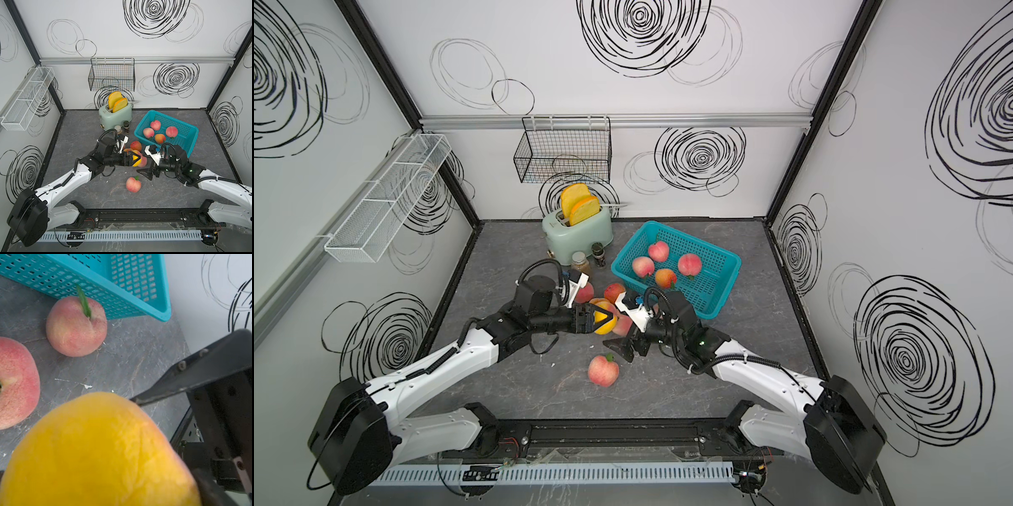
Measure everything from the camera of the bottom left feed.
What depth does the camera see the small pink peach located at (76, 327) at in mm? From the lens, the small pink peach located at (76, 327) is about 261 millimeters away.
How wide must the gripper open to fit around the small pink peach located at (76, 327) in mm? Side to side, the width of the small pink peach located at (76, 327) is about 76 millimeters.
